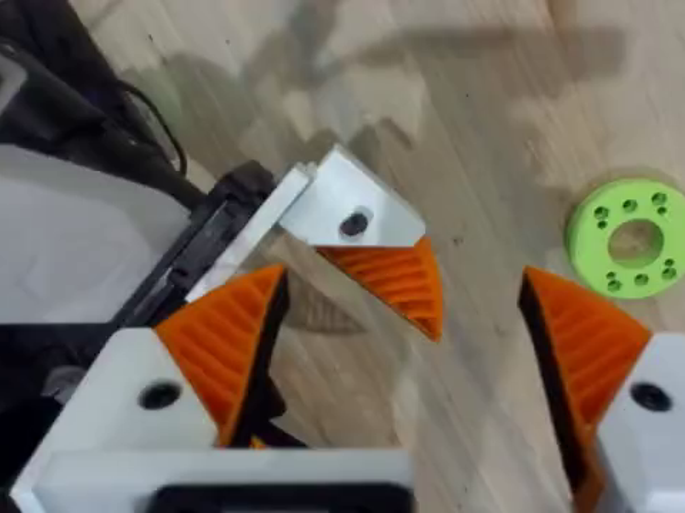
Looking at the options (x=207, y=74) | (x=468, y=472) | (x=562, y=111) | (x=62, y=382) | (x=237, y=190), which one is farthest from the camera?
(x=62, y=382)

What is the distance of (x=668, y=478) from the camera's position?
0.091 meters

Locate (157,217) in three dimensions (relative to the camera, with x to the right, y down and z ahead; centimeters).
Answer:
(-7.0, -1.5, 20.6)

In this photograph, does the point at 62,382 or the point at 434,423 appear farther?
the point at 62,382

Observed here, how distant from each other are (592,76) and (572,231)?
0.107 metres

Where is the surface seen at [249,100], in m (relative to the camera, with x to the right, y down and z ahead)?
(-0.067, -0.113, 0.384)

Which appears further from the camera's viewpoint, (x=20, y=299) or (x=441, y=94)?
(x=441, y=94)

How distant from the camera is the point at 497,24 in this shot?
13.28 inches

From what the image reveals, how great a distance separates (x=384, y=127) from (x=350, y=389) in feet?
0.743

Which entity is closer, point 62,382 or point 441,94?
point 441,94

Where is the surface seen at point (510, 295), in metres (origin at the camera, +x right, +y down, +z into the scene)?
(0.132, 0.031, 0.402)

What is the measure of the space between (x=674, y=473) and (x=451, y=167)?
0.303m

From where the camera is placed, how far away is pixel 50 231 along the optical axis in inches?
6.72

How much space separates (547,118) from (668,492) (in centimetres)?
31.1

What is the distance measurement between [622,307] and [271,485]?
37.6 cm

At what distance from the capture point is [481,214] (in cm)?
38.3

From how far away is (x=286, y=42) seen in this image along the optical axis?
0.366 m

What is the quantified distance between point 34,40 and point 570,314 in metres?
0.399

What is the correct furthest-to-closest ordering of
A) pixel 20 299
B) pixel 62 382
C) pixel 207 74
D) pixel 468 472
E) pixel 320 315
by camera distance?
1. pixel 62 382
2. pixel 468 472
3. pixel 320 315
4. pixel 207 74
5. pixel 20 299

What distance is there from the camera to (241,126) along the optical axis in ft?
1.285

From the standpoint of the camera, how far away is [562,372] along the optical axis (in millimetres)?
125

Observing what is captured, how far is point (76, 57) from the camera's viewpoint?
383 millimetres

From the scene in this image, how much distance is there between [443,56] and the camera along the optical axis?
13.78 inches
